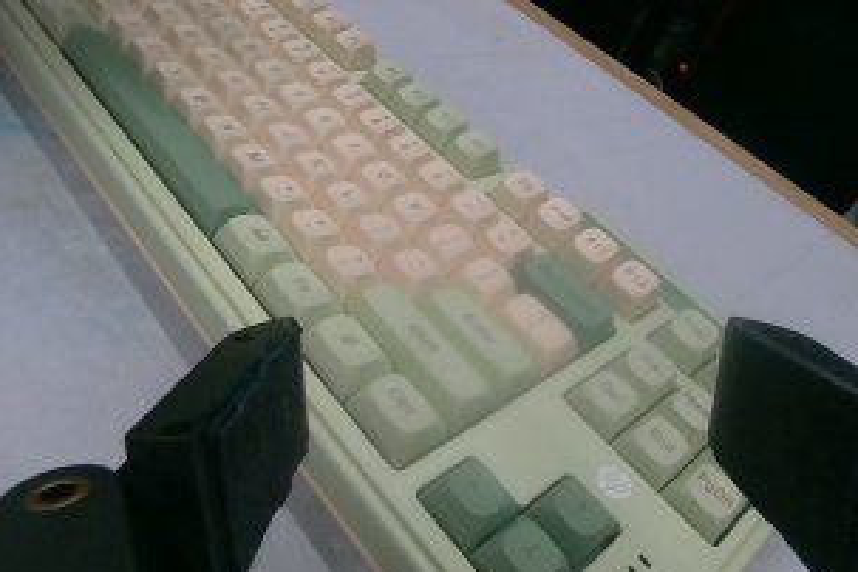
**The Ctrl key seen at x=389, y=406 vs the keyboard, which is nearer the lens?**
the Ctrl key

